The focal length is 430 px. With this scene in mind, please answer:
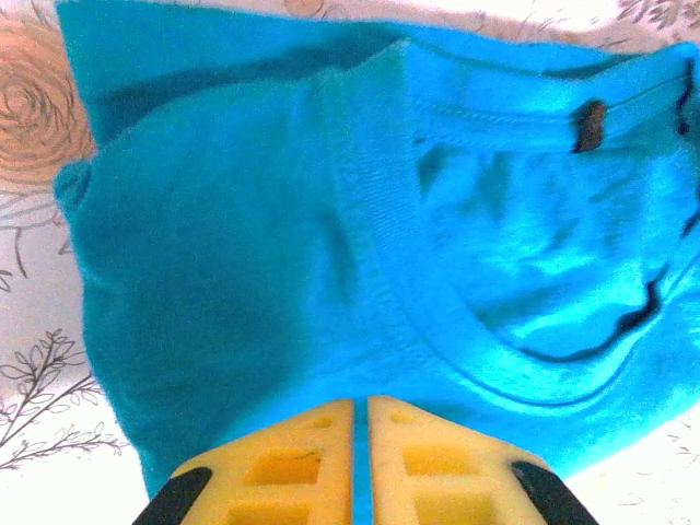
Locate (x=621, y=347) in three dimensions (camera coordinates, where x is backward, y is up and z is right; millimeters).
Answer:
(-159, -32, 101)

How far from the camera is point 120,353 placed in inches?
4.00

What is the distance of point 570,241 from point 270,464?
12.2 cm

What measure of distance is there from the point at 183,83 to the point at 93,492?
112 millimetres

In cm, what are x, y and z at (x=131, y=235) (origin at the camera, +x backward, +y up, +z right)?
(-10.0, 0.6, -5.2)

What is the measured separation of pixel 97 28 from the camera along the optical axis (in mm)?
99

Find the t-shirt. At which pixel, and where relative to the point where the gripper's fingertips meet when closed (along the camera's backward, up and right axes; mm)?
[220,242], offset (-11, 40, -35)

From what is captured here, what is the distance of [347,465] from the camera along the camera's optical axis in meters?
0.064

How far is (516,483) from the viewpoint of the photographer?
0.191 feet

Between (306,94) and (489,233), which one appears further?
(489,233)

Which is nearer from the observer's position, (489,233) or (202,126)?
(202,126)

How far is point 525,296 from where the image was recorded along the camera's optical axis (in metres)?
0.139

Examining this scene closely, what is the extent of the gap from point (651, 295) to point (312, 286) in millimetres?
145

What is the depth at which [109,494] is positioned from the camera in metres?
0.117

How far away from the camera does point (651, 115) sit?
163mm

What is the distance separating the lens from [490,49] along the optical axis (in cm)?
13.8

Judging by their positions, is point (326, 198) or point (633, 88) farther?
point (633, 88)

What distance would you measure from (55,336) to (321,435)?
0.260ft
